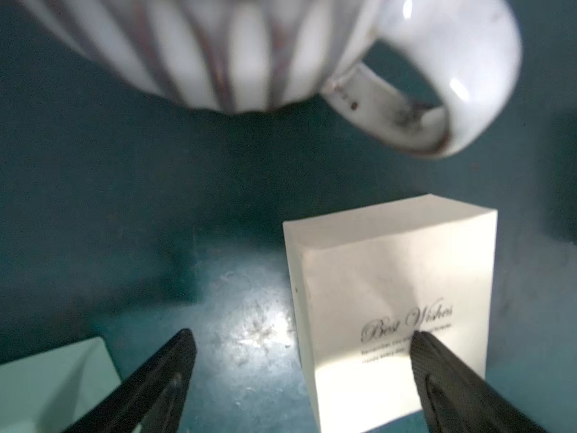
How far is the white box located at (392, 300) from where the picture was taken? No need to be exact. About 3 inches.
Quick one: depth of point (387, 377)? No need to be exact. About 4 inches.
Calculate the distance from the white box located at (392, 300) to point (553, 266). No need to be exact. About 6 inches.
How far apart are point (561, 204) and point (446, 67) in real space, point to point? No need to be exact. About 7 inches.
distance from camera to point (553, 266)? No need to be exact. About 6 inches.
